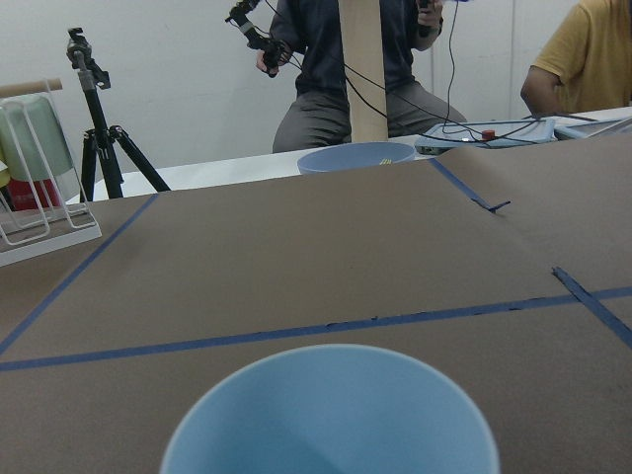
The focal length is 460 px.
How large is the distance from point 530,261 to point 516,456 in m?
0.190

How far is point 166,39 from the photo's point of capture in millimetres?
2270

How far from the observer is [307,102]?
5.031 ft

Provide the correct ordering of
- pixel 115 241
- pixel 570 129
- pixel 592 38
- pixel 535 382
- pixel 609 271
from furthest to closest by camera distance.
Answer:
pixel 592 38, pixel 570 129, pixel 115 241, pixel 609 271, pixel 535 382

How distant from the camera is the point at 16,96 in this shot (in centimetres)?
49.6

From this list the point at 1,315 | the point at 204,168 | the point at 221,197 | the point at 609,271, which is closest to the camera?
the point at 609,271

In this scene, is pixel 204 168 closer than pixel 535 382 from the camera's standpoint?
No

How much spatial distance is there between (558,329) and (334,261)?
0.591ft

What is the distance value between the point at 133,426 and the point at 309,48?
1582 mm

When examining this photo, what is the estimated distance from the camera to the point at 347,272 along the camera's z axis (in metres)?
0.372

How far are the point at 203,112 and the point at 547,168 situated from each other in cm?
214.4

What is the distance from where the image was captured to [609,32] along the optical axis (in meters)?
1.384

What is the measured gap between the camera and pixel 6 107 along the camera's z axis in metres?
0.486

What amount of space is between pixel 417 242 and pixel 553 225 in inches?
4.71

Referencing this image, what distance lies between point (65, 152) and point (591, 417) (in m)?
0.570

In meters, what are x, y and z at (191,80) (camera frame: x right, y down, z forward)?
(-0.643, -0.817, 2.356)

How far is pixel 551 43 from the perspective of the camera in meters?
1.485

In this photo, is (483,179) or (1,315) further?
(483,179)

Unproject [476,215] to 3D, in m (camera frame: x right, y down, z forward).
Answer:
(0.155, -0.023, 0.446)

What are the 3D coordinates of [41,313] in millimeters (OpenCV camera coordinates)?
(-224, 60, 373)

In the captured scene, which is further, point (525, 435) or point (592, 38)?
point (592, 38)

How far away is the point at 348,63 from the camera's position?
1177 millimetres

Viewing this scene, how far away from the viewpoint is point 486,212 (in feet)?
1.472
